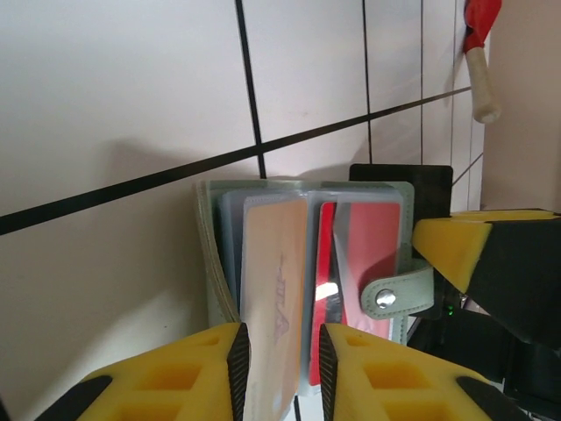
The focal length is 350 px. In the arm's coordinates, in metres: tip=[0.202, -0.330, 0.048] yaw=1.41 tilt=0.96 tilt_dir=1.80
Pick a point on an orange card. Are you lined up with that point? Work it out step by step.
Orange card: at (273, 263)
Spot straight below the gripper: (224, 316)
Offset right in the picture ≈ 0.021 m
Offset up in the picture ≈ 0.014 m
Picture right, in the arm's axes = (cos(yaw), sin(yaw)) = (cos(1.41), sin(1.41)) = (0.160, 0.987)
Picture up, in the arm's axes = (-sin(yaw), cos(yaw)) = (-0.987, 0.160)
Move = offset right × picture right + offset up × picture up = 0.021 × (0.160, 0.987) + 0.014 × (-0.987, 0.160) = (-0.010, 0.023) m
Goal = tip + move = (0.202, -0.330) + (-0.010, 0.023) = (0.192, -0.307) m
Length of the move = √((-0.010)² + 0.023²) = 0.025 m
Lined up (within 0.02 m)? 0.025 ≥ 0.02, so no
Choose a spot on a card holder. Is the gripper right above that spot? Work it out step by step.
Card holder: at (210, 263)
Spot straight below the gripper: (224, 316)
Offset right in the picture ≈ 0.002 m
Offset up in the picture ≈ 0.015 m
Picture right, in the arm's axes = (cos(yaw), sin(yaw)) = (cos(1.41), sin(1.41)) = (0.160, 0.987)
Picture up, in the arm's axes = (-sin(yaw), cos(yaw)) = (-0.987, 0.160)
Move = offset right × picture right + offset up × picture up = 0.002 × (0.160, 0.987) + 0.015 × (-0.987, 0.160) = (-0.014, 0.004) m
Goal = tip + move = (0.202, -0.330) + (-0.014, 0.004) = (0.188, -0.326) m
Length of the move = √((-0.014)² + 0.004²) = 0.015 m
Lined up (within 0.02 m)? 0.015 < 0.02, so yes
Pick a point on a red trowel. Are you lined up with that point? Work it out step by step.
Red trowel: at (480, 53)
Spot straight below the gripper: (224, 316)
Offset right in the picture ≈ 0.342 m
Offset up in the picture ≈ 0.158 m
Picture right, in the arm's axes = (cos(yaw), sin(yaw)) = (cos(1.41), sin(1.41)) = (0.160, 0.987)
Picture up, in the arm's axes = (-sin(yaw), cos(yaw)) = (-0.987, 0.160)
Move = offset right × picture right + offset up × picture up = 0.342 × (0.160, 0.987) + 0.158 × (-0.987, 0.160) = (-0.101, 0.363) m
Goal = tip + move = (0.202, -0.330) + (-0.101, 0.363) = (0.101, 0.033) m
Length of the move = √((-0.101)² + 0.363²) = 0.377 m
Lined up (within 0.02 m)? 0.377 ≥ 0.02, so no
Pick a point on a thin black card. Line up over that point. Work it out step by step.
Thin black card: at (401, 173)
Spot straight below the gripper: (224, 316)
Offset right in the picture ≈ 0.118 m
Offset up in the picture ≈ 0.042 m
Picture right, in the arm's axes = (cos(yaw), sin(yaw)) = (cos(1.41), sin(1.41)) = (0.160, 0.987)
Picture up, in the arm's axes = (-sin(yaw), cos(yaw)) = (-0.987, 0.160)
Move = offset right × picture right + offset up × picture up = 0.118 × (0.160, 0.987) + 0.042 × (-0.987, 0.160) = (-0.023, 0.123) m
Goal = tip + move = (0.202, -0.330) + (-0.023, 0.123) = (0.179, -0.207) m
Length of the move = √((-0.023)² + 0.123²) = 0.125 m
Lined up already (within 0.02 m)? 0.125 ≥ 0.02, so no
